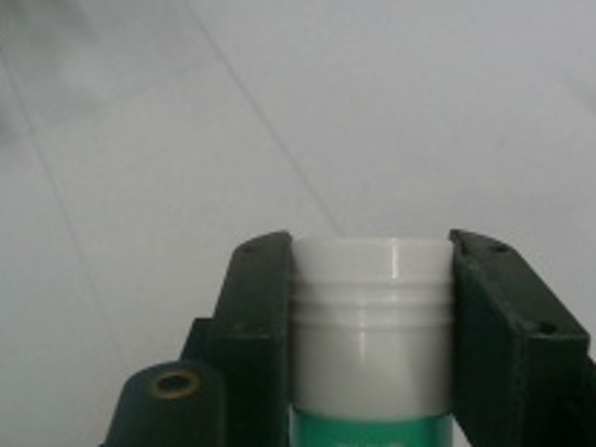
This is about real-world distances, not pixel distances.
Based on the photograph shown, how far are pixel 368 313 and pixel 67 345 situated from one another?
165 mm

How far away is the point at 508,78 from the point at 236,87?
0.12 m

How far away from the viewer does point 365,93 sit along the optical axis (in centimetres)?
27.8

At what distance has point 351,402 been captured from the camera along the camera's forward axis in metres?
0.08

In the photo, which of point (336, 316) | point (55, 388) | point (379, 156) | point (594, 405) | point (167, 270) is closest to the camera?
point (594, 405)

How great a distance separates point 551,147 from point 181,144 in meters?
0.15

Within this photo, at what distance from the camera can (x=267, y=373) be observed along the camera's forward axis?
0.238ft

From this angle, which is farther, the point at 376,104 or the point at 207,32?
the point at 207,32

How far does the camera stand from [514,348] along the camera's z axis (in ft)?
0.23

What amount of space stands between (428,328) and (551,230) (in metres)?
0.17

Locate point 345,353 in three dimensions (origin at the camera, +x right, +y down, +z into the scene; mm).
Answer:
(7, 18, 86)

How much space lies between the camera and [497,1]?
1.002ft

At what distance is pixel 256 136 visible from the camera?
0.27 metres

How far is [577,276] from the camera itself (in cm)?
22.1

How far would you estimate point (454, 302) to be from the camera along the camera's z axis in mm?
91

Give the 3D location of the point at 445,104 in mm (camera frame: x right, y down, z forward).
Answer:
(64, -51, 271)

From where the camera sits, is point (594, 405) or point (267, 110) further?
point (267, 110)

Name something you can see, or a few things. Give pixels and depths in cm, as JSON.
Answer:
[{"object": "glue stick", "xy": [371, 391], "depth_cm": 8.4}]
